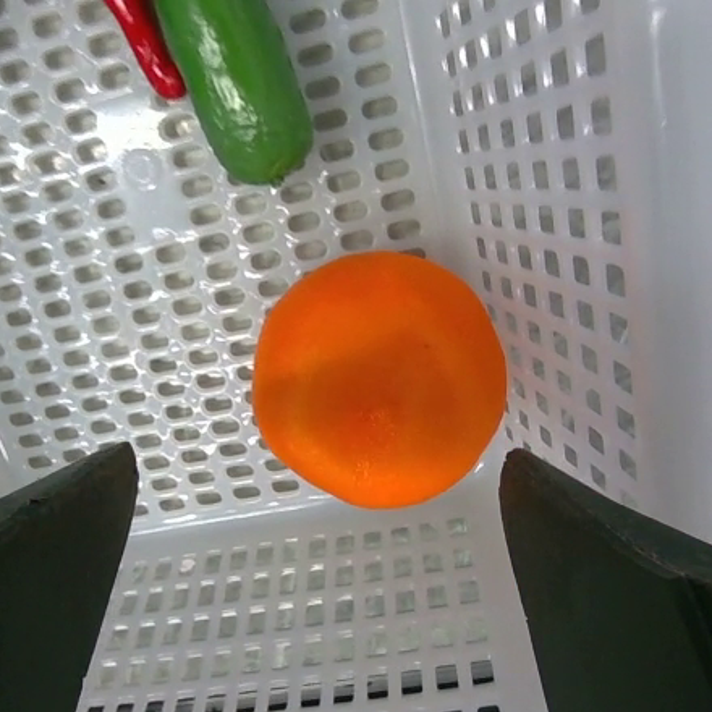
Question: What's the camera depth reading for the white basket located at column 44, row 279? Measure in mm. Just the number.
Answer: 225

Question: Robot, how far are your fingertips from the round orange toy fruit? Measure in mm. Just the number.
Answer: 29

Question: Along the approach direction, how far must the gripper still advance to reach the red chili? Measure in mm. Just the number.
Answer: 110

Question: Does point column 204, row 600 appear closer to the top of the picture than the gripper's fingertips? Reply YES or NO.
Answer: NO

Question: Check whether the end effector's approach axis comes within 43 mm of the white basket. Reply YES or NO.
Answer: NO

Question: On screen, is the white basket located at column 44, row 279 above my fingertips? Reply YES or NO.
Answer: YES

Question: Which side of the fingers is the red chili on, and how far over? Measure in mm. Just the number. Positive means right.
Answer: -48

